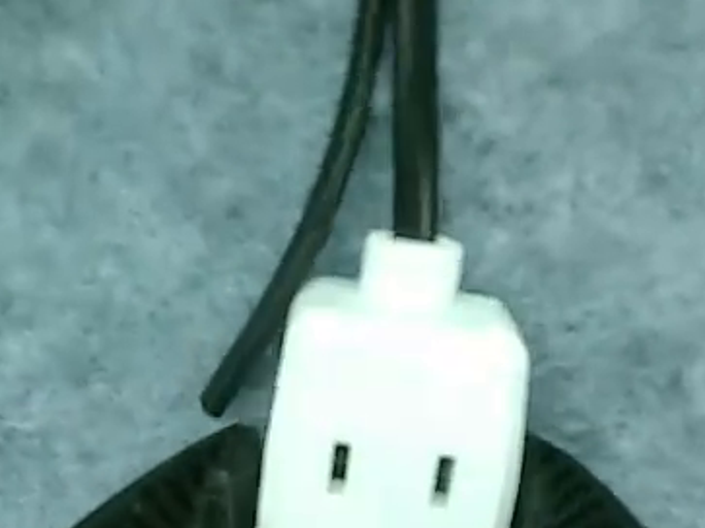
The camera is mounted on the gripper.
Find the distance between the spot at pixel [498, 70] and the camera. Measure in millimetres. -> around 123 millimetres
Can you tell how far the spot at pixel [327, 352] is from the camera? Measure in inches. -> around 4.2 inches
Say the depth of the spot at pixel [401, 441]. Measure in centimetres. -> around 10.8 centimetres
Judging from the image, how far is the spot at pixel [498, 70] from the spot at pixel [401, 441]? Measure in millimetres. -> around 53 millimetres
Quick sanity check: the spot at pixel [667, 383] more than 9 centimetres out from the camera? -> yep
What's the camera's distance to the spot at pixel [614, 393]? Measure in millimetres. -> around 132 millimetres
